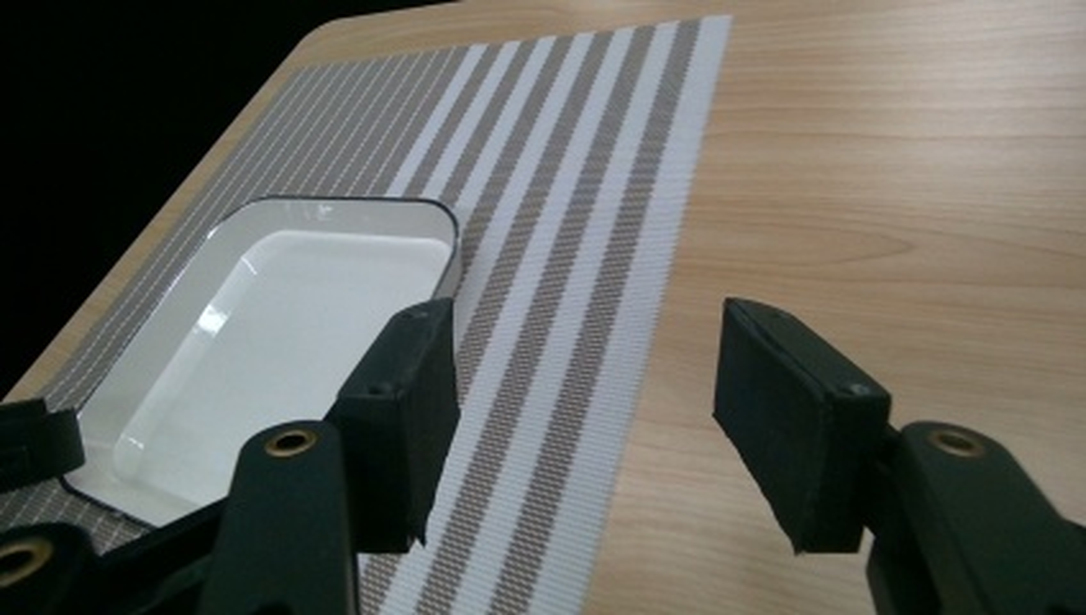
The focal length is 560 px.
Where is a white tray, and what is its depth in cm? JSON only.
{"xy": [303, 272], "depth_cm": 26.7}
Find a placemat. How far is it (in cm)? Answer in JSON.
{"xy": [536, 131], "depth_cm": 26.9}
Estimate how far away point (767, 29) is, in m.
0.257
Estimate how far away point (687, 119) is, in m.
0.241
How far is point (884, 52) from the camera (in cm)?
22.6
